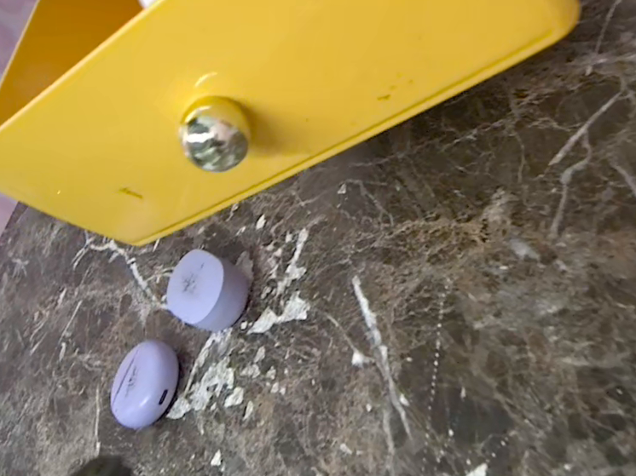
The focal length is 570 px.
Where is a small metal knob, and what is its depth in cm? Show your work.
Position in the image: (214, 132)
Edge pixels: (180, 135), (249, 135)
Size in the image = 249 - 180 = 69 px
Actual size: about 2.1 cm
Distance from the camera = focal length * actual size / size in the image = 570 * 2.1 / 69 = 17.3 cm
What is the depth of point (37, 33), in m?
0.258
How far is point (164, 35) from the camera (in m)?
0.164
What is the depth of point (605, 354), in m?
0.220
